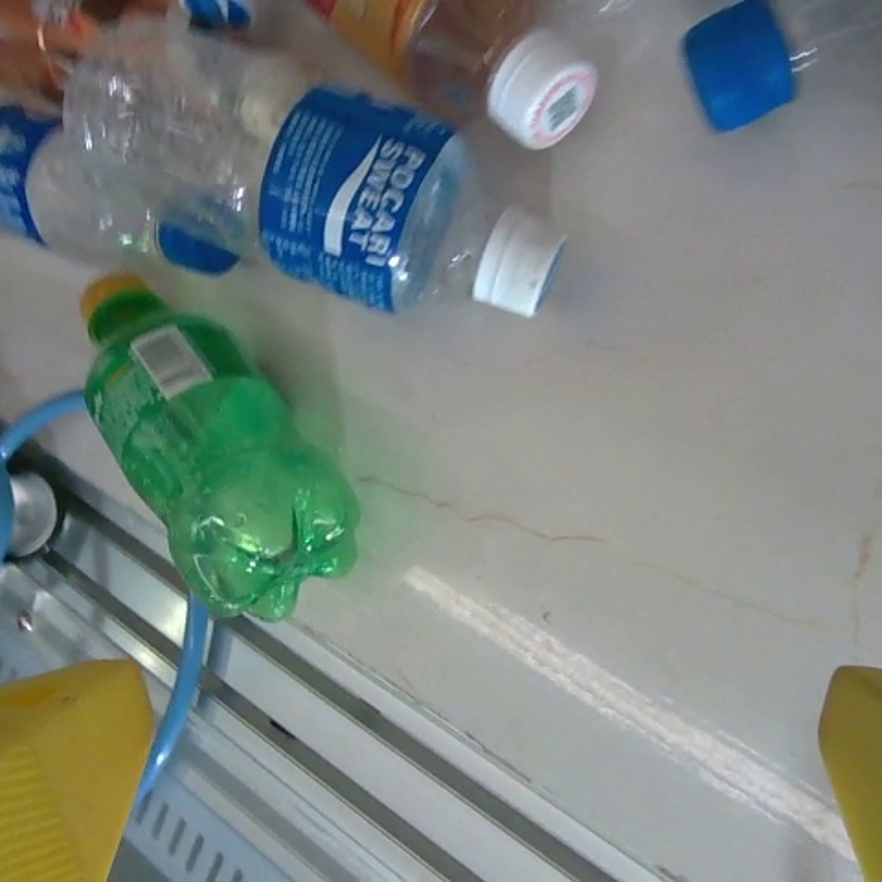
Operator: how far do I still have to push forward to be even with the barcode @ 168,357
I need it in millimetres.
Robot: Around 169 mm
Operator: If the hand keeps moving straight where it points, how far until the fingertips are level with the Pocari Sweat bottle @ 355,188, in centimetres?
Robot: Around 14.8 cm
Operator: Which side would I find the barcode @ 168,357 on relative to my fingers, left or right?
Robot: Left
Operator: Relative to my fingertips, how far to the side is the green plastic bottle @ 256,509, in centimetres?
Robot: 7.1 cm to the left
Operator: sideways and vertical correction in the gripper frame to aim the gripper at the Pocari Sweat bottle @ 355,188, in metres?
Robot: 0.037 m to the left, 0.044 m up
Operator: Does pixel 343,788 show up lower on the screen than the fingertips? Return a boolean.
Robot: True
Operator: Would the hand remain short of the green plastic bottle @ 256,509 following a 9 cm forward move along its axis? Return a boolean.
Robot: True
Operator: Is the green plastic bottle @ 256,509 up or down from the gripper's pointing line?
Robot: Down
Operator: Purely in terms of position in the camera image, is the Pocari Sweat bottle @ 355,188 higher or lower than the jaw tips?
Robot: Higher
